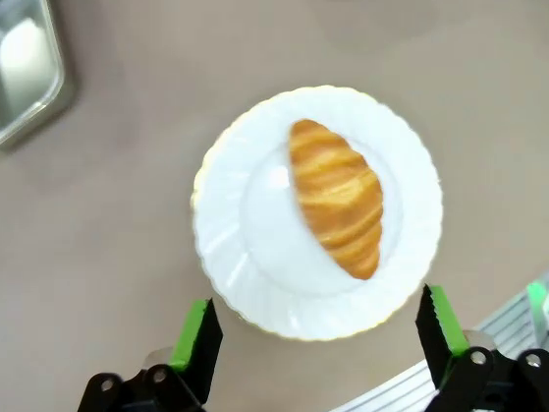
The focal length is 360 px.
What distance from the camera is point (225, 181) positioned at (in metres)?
0.297

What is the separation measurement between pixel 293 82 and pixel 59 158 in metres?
0.229

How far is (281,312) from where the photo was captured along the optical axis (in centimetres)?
31.1

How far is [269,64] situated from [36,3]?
0.863 feet

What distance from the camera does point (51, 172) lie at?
29.2cm

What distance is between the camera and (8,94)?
278 mm

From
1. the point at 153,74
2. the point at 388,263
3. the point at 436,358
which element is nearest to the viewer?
the point at 436,358

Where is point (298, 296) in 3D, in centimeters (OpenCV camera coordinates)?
(2.1, 8.1, 31.3)

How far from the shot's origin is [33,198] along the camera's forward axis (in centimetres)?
29.2

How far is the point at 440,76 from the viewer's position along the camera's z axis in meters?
0.317

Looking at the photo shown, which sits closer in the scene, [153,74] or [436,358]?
[436,358]

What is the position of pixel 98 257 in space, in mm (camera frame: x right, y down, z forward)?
(-164, 47, 303)

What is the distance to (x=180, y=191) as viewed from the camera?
0.305 meters

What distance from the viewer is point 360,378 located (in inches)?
13.31

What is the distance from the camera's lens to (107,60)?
289 mm

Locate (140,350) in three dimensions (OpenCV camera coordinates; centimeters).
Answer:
(-13.2, 14.1, 31.4)

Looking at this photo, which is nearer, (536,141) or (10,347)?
(10,347)

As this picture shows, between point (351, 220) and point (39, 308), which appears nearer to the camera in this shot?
point (351, 220)

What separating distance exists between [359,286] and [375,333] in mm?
61

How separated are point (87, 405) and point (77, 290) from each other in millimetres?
255

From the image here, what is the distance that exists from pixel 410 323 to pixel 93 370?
33.4 centimetres

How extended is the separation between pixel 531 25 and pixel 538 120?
128 millimetres

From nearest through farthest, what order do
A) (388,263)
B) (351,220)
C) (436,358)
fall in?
(436,358)
(351,220)
(388,263)
